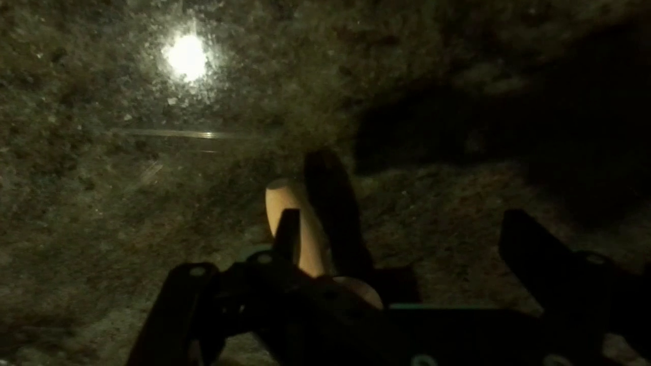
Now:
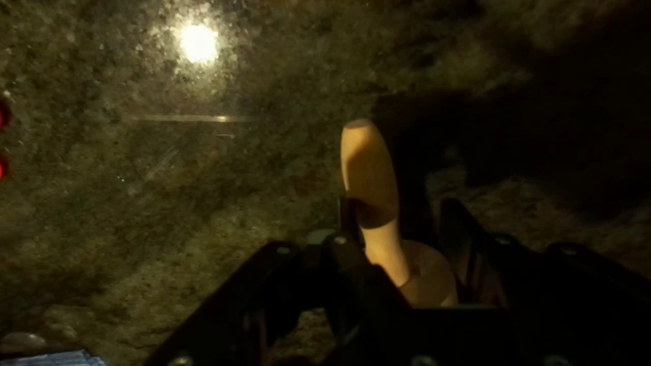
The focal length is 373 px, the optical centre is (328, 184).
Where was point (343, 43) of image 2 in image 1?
[294, 134]
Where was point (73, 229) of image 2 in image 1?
[47, 277]
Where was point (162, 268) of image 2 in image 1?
[131, 314]
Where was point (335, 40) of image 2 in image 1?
[287, 131]
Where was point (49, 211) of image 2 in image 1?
[24, 261]
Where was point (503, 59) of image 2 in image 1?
[431, 153]
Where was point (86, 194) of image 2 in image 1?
[60, 249]
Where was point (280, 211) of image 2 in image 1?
hidden
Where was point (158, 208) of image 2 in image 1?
[128, 262]
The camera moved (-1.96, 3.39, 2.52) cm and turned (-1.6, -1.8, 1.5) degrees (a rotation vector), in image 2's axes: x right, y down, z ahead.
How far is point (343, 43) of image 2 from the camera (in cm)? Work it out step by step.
In image 1: (294, 134)
Lens distortion: small
Without the rotation = (294, 134) rotated by (1.6, 1.8, -1.5) degrees = (304, 124)
Disparity in y = 124 − 43 = 81 px
Pixels from centre = 124 − 184 = -60 px
Depth = (focal length × move down − pixels from centre × move ahead) ÷ disparity = (373 × 3.39 − (-60) × 2.52) ÷ 81 = (1264.47 − (-151.2)) ÷ 81 = 1415.67 ÷ 81 = 17.5 cm
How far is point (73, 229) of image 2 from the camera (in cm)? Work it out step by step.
In image 1: (47, 277)
Lens distortion: small
Without the rotation = (47, 277) rotated by (1.6, 1.8, -1.5) degrees = (69, 271)
Disparity in y = 271 − 229 = 42 px
Pixels from centre = 271 − 184 = 87 px
Depth = (focal length × move down − pixels from centre × move ahead) ÷ disparity = (373 × 3.39 − 87 × 2.52) ÷ 42 = (1264.47 − 219.24) ÷ 42 = 1045.23 ÷ 42 = 24.9 cm
